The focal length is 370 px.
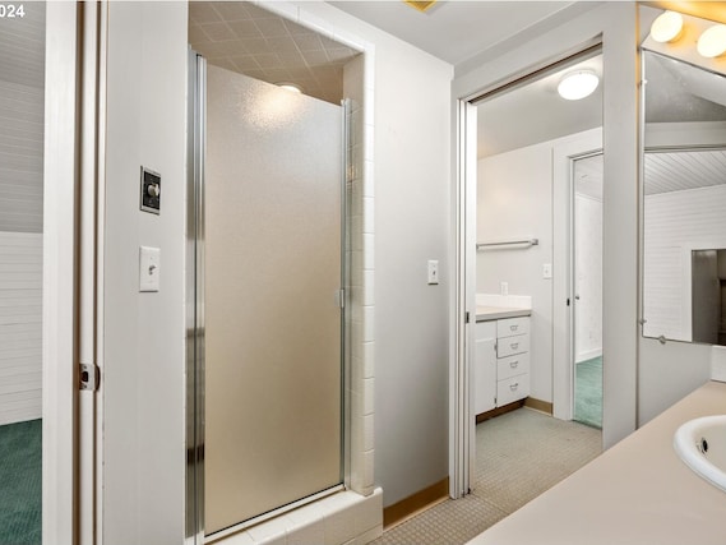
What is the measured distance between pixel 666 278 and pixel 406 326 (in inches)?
39.9

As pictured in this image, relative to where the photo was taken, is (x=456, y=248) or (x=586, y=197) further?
(x=586, y=197)

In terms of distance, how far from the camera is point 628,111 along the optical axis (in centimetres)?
123

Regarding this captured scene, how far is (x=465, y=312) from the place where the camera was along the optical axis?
75.1 inches

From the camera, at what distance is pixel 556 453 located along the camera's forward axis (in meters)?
2.34

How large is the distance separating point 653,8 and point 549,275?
83.1 inches

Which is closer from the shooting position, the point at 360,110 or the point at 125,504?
the point at 125,504

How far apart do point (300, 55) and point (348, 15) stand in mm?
261

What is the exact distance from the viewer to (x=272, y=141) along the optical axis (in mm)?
1501

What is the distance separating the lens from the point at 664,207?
46.6 inches

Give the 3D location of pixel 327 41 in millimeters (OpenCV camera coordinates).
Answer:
(-145, -953, 1525)

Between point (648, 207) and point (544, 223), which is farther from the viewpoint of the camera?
point (544, 223)

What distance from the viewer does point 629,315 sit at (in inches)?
48.4

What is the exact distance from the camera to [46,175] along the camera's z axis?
86 centimetres

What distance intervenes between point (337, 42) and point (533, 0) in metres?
0.80

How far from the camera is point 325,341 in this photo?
166cm

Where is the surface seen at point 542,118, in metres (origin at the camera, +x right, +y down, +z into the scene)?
(1.31, -1.12, 2.64)

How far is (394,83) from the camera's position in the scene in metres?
1.72

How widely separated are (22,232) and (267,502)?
4.07ft

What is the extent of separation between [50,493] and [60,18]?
107cm

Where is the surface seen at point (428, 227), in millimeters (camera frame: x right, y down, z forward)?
(331, -225, 1845)

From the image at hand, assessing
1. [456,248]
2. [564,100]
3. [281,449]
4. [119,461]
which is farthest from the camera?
[564,100]

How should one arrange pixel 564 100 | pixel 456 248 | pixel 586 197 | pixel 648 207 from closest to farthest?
pixel 648 207, pixel 456 248, pixel 564 100, pixel 586 197
